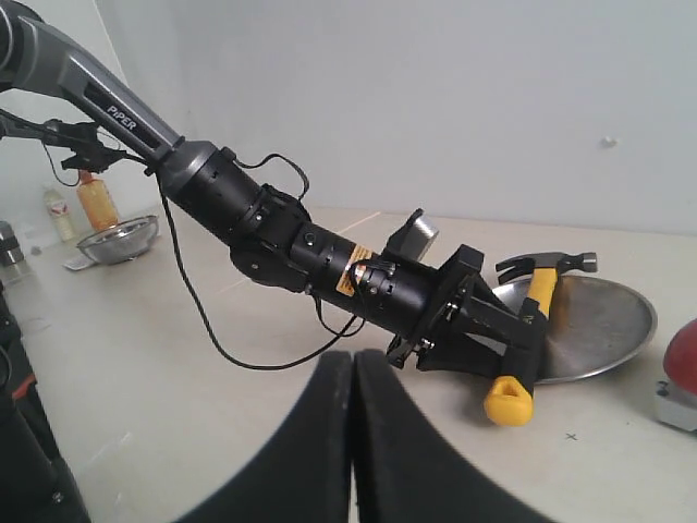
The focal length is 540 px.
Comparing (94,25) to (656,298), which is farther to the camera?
(94,25)

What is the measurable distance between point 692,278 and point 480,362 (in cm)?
30.4

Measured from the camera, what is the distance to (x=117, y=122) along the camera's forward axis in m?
0.46

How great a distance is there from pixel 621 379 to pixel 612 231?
359 millimetres

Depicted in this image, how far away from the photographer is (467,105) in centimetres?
87.6

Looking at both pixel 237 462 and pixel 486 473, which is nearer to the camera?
pixel 486 473

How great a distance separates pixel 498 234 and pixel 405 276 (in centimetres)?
44.9

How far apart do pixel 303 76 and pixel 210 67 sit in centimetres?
35.3

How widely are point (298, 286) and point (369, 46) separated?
63.0 cm

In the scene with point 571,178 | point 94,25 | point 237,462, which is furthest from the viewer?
point 94,25

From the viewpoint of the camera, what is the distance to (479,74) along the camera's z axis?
2.738 ft

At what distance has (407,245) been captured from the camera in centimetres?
47.1

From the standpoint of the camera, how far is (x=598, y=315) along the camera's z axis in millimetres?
560

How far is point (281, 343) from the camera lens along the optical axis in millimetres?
692

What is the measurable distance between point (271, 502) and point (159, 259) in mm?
1229

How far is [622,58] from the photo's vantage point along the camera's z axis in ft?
2.24

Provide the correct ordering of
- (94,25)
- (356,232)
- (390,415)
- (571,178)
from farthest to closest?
(94,25) → (356,232) → (571,178) → (390,415)

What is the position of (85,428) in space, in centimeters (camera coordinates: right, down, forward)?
(-30.2, 21.5, 62.6)

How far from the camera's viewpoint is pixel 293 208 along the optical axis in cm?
48.2

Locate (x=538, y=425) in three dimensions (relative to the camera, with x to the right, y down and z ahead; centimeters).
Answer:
(15.5, 14.8, 43.7)

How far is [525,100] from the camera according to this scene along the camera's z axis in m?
0.80

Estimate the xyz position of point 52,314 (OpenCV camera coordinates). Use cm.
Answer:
(-57.4, 14.0, 105.8)

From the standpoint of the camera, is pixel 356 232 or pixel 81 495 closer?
pixel 81 495
